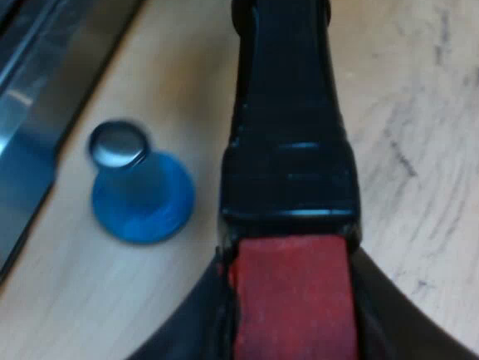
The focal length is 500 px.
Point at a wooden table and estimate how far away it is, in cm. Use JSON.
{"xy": [432, 127], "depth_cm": 29.4}
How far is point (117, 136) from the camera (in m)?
0.202
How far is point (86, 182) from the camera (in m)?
0.266
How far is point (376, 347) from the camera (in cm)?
7.9
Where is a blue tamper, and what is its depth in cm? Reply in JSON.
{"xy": [140, 180], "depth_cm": 21.2}
